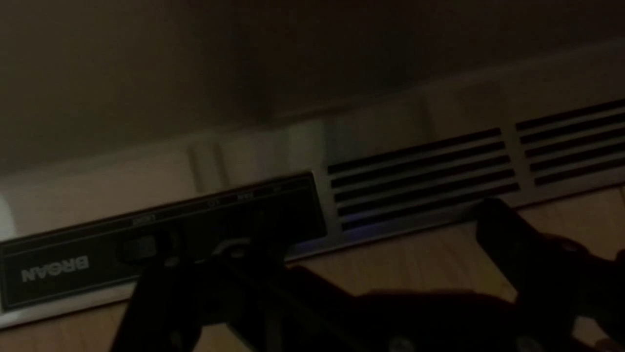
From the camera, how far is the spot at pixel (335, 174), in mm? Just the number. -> 162
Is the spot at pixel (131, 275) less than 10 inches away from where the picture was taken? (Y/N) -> Y
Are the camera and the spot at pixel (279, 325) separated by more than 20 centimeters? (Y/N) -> N
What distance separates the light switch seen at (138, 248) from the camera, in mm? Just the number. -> 156
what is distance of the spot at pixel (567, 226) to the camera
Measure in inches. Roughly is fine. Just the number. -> 6
